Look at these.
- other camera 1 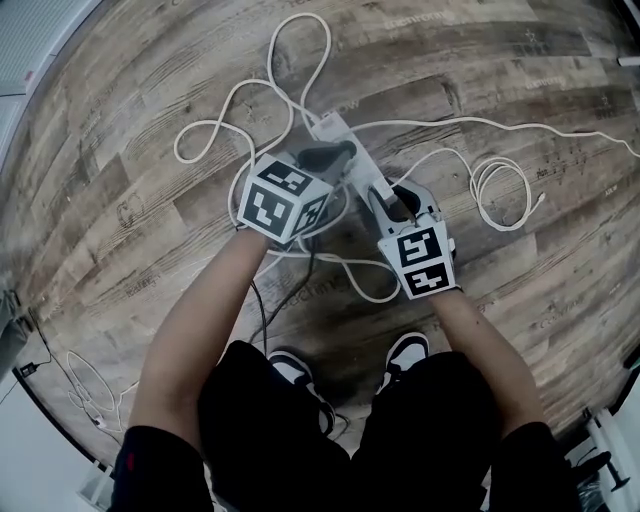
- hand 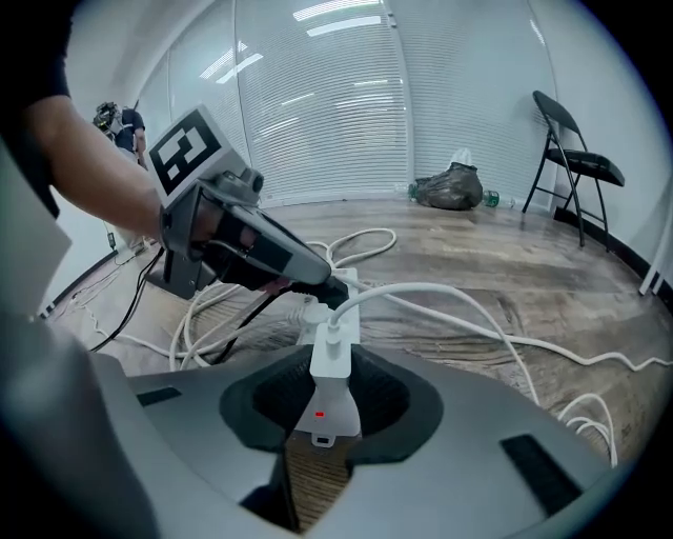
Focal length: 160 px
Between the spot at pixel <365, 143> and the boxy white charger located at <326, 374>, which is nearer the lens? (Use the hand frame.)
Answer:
boxy white charger located at <326, 374>
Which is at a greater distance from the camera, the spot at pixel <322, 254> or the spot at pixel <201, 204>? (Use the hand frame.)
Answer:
spot at pixel <322, 254>
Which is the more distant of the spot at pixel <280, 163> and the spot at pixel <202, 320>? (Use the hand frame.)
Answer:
spot at pixel <280, 163>
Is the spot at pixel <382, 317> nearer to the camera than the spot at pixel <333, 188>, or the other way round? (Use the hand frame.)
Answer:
spot at pixel <382, 317>
